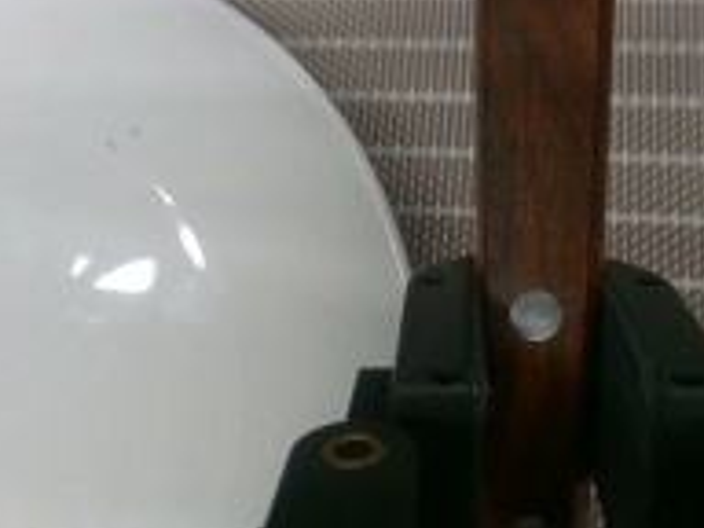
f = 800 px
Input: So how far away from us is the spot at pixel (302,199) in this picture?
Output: I'd say 15.1 centimeters.
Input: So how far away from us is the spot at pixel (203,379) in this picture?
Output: I'd say 15.1 centimeters.
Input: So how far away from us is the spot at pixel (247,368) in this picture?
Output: I'd say 14.9 centimeters.
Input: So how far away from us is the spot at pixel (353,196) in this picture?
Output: I'd say 14.5 centimeters.
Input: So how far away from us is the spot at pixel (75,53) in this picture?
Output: I'd say 17.5 centimeters.
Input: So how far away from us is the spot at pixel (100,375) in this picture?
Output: I'd say 15.6 centimeters.
